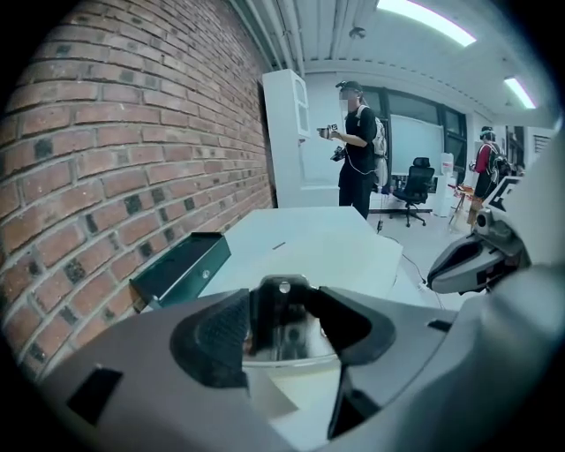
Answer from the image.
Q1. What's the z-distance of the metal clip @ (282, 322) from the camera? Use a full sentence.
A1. From the lens, the metal clip @ (282, 322) is about 87 mm away.

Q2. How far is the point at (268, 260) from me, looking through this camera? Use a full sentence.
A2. In this image, the depth of the point at (268, 260) is roughly 258 mm.

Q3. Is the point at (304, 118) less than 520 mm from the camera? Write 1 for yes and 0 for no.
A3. 0

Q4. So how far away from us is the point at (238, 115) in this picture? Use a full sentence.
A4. The point at (238, 115) has a depth from the camera of 659 mm.

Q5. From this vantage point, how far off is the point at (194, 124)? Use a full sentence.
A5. The distance between the lens and the point at (194, 124) is 371 mm.

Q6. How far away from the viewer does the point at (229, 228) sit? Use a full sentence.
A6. From the look of it, the point at (229, 228) is 626 mm from the camera.

